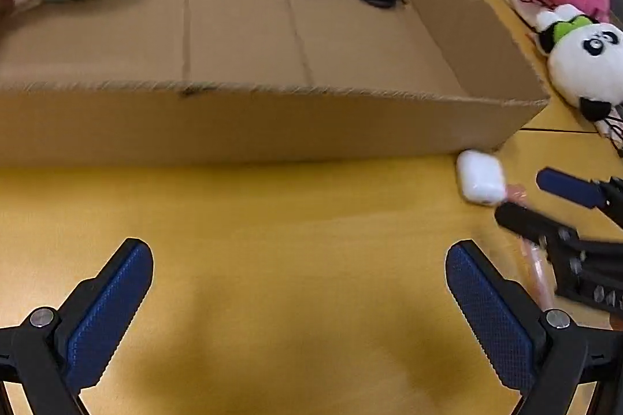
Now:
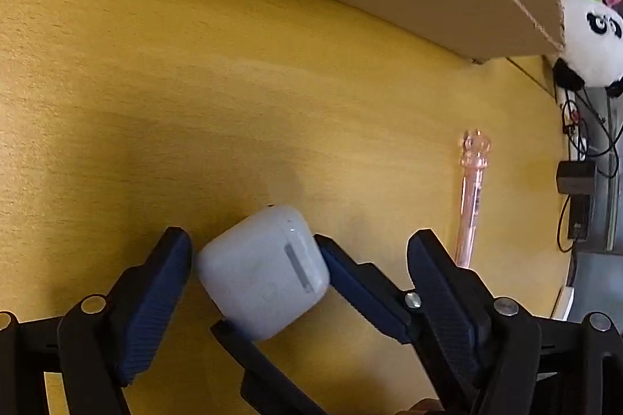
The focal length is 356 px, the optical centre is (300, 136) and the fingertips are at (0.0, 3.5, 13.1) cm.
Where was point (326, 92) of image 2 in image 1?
[376, 225]
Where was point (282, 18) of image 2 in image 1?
[325, 187]
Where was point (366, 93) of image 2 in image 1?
[408, 216]
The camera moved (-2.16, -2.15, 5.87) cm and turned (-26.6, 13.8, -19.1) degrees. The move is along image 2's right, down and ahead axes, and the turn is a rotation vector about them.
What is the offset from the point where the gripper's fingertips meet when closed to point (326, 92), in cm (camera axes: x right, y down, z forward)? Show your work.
In image 1: (376, 225)
Lens distortion: small
With the camera's turn undone = (376, 225) rotated by (26.6, -13.8, 19.1) degrees = (284, 64)
Shift in x = 284 - 326 = -42 px
Pixels from centre = 284 - 300 = -16 px
Depth = (focal length * move right - pixels from centre * move ahead) / shift = (356 * (-2.16) - (-16) * 5.87) / (-42) = (-768.96 - (-93.92)) / (-42) = -675.04 / (-42) = 16.1 cm
Right of the camera = (x - centre x) * depth / focal length = (326 - 300) * 16.1 / 356 = 1.2 cm
Down from the camera = (y - centre y) * depth / focal length = (92 - 136) * 16.1 / 356 = -2.0 cm
Offset = (right, down, depth) - fingertips = (1.2, -2.0, 16.1) - (0.0, 3.5, 13.1) = (1.2, -5.5, 3.0) cm
Would closing now pinch that exact spot? no
